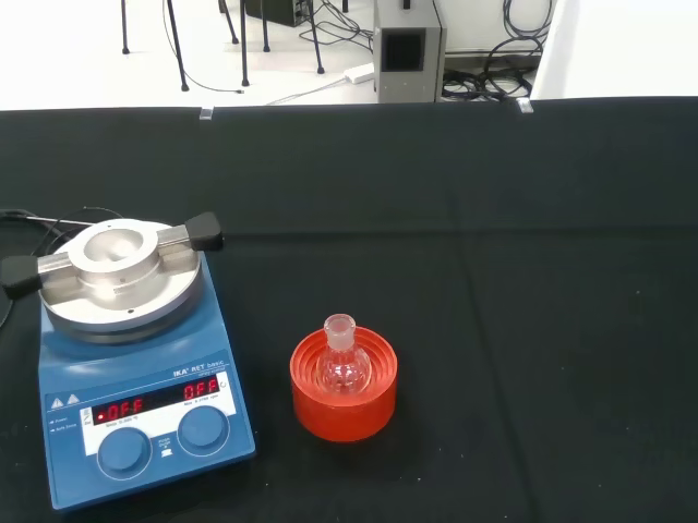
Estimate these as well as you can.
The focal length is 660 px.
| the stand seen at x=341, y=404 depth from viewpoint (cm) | 55 |
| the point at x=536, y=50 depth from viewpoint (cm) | 296 |
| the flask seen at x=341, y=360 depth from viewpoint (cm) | 57 |
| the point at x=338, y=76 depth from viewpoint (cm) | 306 |
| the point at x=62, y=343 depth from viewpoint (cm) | 58 |
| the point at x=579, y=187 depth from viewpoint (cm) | 88 |
